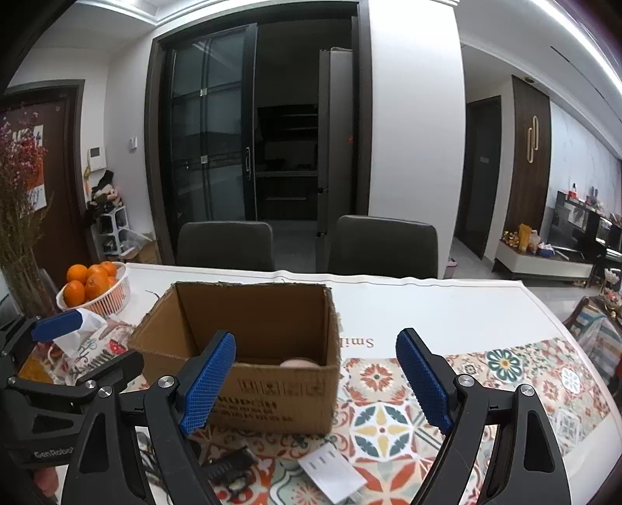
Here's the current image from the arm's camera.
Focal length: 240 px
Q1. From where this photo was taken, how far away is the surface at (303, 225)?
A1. Its depth is about 3.33 m.

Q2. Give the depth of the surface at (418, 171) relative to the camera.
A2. Approximately 1.23 m.

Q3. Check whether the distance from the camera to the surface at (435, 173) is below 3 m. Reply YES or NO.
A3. YES

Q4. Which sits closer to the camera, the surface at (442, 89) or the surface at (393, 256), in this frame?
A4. That's the surface at (393, 256).

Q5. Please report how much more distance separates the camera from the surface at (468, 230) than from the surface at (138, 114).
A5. Close to 1.75 m.

